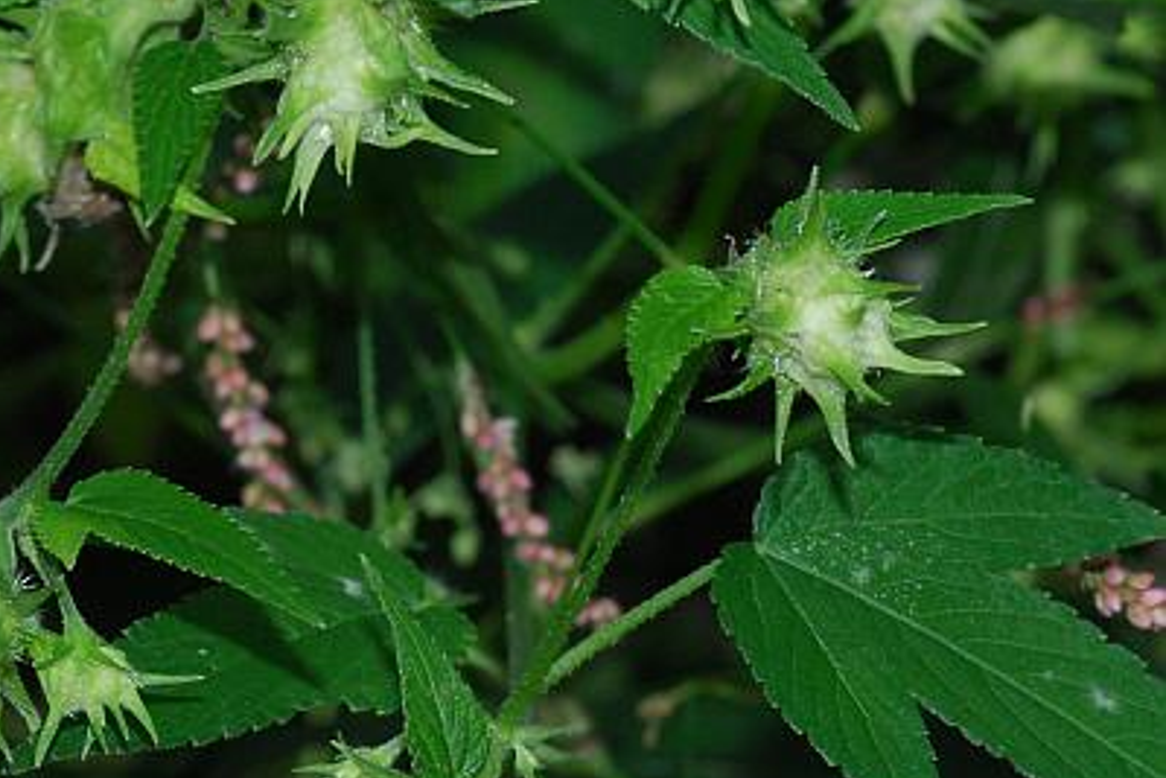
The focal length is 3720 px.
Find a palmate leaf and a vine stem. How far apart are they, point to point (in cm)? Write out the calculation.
Palmate leaf: at (275, 642), depth ≈ 30.5 cm
Vine stem: at (112, 362), depth ≈ 29.0 cm
Offset in the image plane ≈ 2.5 cm
Depth offset = 30.5 - 29.0 = 1.5 cm
Distance = sqrt(offset in the image plane^2 + depth offset^2) = sqrt(2.5^2 + 1.5^2) = 2.9 cm
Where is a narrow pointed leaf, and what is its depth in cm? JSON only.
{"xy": [164, 534], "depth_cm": 27.9}
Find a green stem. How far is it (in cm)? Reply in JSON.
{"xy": [601, 540], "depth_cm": 29.1}
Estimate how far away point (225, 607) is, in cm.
30.5
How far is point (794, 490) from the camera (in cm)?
30.9
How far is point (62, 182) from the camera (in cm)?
31.8
